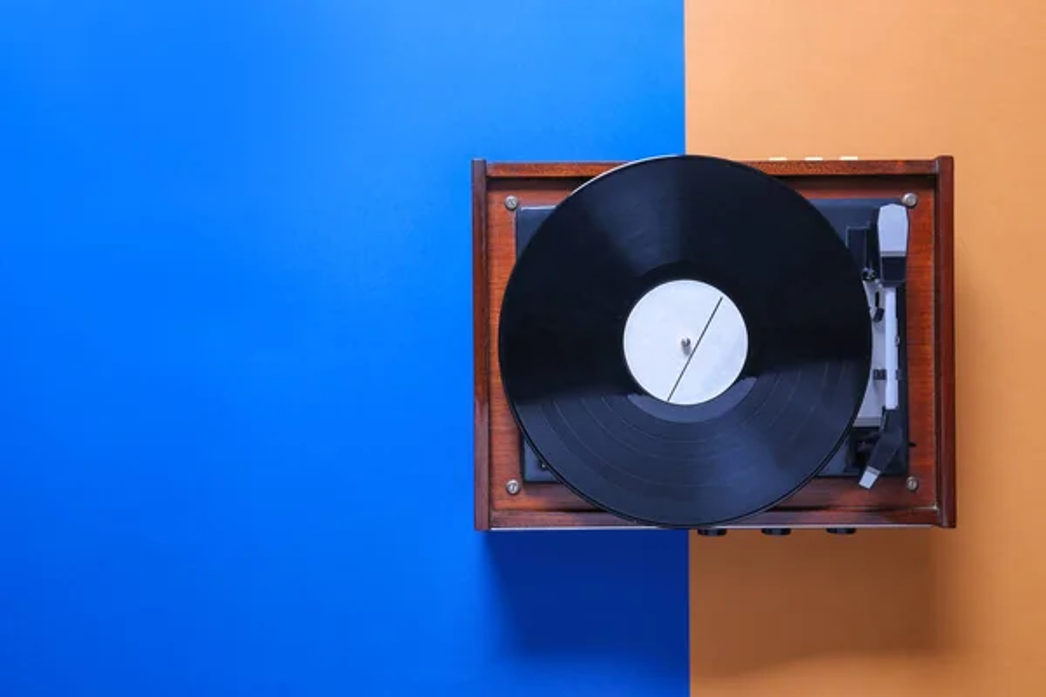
<question>Give me the direct distance from the white record label at [686, 342] to the wooden case at [818, 492]. [inches] Format: JSON</question>
<answer>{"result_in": 7.0}</answer>
<question>Do you think the white record label or the surface at [204, 554] is closer to the camera? Format: JSON</question>
<answer>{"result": "white record label"}</answer>
<question>How far into the scene is the wooden case, counting from the camera (inches)? Format: JSON</question>
<answer>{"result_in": 42.8}</answer>
<question>Find the depth of the black vinyl disc. [inches] Format: JSON</question>
<answer>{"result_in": 41.1}</answer>
<question>Tell me how much more distant the surface at [88, 384] is than the surface at [633, 248]. [inches] Format: JSON</question>
<answer>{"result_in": 8.4}</answer>
